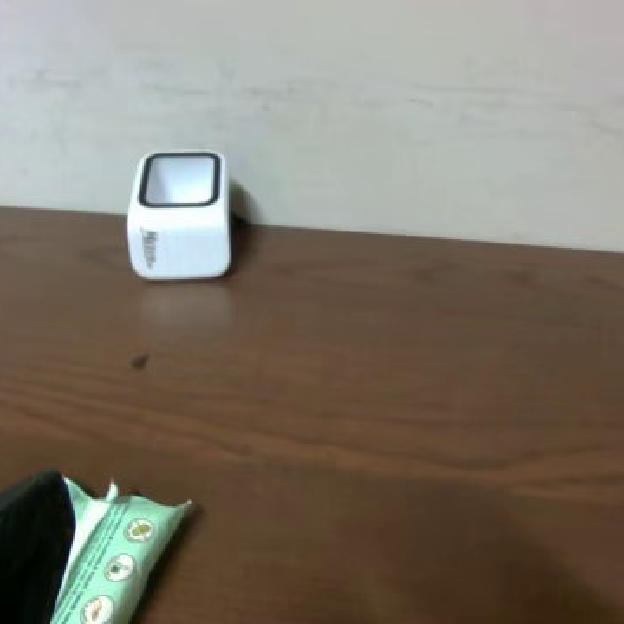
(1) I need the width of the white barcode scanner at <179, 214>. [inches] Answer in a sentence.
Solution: The estimated width of the white barcode scanner at <179, 214> is 3.4 inches.
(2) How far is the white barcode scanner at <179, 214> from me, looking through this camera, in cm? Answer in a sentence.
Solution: From where the picture was taken, the white barcode scanner at <179, 214> is about 48.7 centimeters away.
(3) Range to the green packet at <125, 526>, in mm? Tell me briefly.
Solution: The depth of the green packet at <125, 526> is 255 millimeters.
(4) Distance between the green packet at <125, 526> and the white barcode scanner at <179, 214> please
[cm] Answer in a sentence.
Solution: Measured in 3D, the distance from the green packet at <125, 526> to the white barcode scanner at <179, 214> is 29.8 centimeters.
